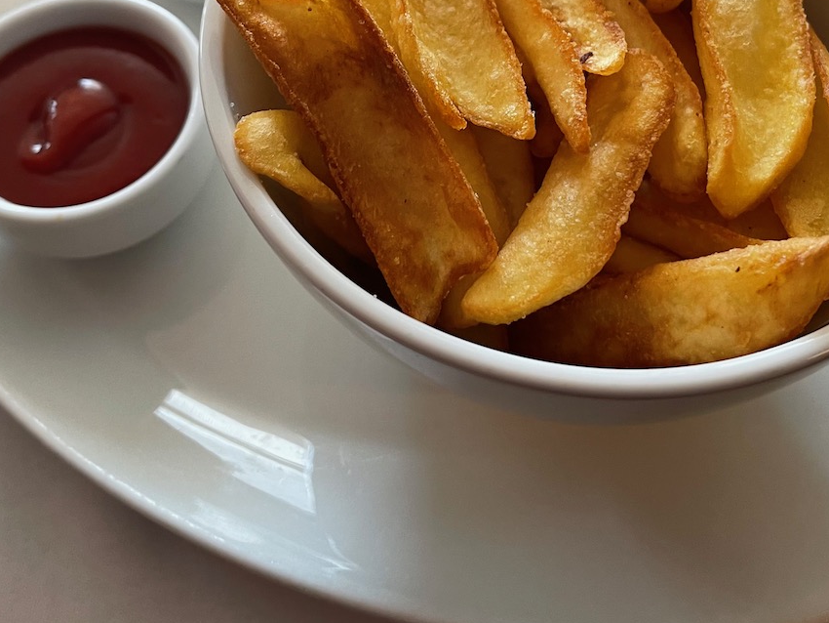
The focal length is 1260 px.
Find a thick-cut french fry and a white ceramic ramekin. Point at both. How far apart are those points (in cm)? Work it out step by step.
Thick-cut french fry: at (746, 35), depth ~ 26.5 cm
White ceramic ramekin: at (109, 208), depth ~ 28.7 cm
Gap across the image ~ 14.4 cm
Depth gap = 28.7 - 26.5 = 2.2 cm
Straight-line distance = sqrt(gap across the image**2 + depth gap**2) = sqrt(14.4**2 + 2.2**2) = 14.6 cm
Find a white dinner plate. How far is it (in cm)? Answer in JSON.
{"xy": [387, 438], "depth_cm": 28.0}
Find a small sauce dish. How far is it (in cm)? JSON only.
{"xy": [74, 123], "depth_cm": 31.0}
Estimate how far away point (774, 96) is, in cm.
25.9
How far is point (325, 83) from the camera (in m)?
0.250
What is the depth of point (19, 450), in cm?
28.6
